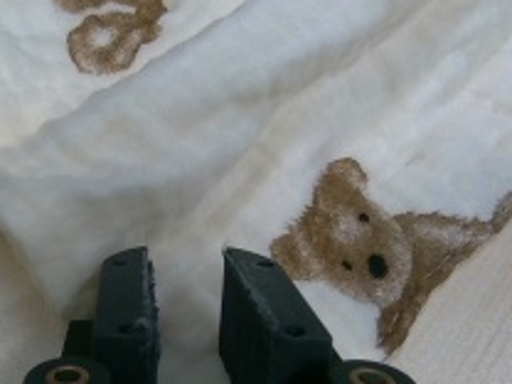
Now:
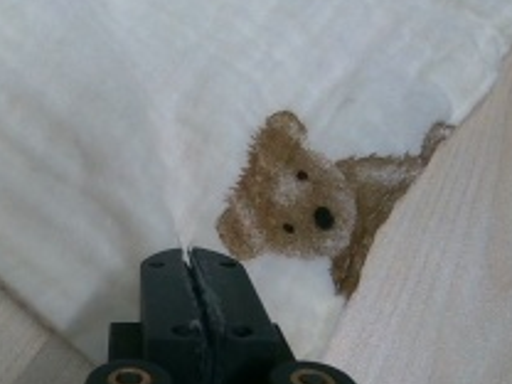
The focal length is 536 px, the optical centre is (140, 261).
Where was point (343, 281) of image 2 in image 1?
moved
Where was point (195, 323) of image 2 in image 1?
on the gripper
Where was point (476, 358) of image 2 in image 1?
out of view
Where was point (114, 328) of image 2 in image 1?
on the gripper
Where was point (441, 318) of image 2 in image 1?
out of view
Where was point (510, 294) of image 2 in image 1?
out of view
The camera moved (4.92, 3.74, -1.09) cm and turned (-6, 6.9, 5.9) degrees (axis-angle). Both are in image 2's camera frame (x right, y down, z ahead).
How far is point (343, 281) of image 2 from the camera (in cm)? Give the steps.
In image 1: it moved, so can't triangulate
Estimated depth ≈ 12.4 cm
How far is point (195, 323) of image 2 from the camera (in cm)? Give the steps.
In image 1: it moves with the camera, so can't triangulate
Estimated depth ≈ 8.0 cm
